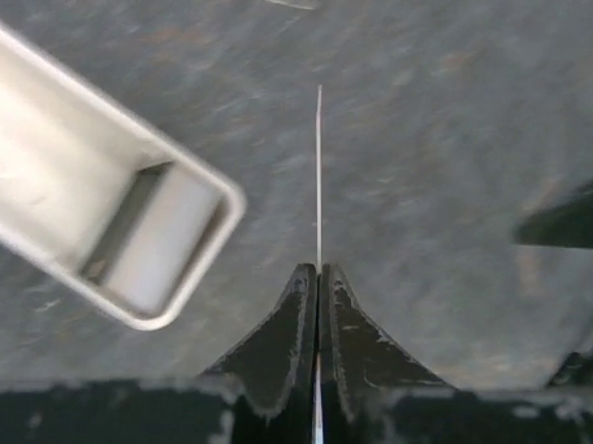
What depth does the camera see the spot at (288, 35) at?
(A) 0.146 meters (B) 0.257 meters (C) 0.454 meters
C
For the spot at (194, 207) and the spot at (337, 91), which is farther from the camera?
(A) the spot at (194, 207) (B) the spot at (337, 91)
B
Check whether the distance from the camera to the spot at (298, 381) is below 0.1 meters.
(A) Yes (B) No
A
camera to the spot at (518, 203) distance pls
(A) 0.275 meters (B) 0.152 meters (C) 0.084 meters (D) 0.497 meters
D
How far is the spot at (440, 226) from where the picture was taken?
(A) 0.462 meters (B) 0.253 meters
A
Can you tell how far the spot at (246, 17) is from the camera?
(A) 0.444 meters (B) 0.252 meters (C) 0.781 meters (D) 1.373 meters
A
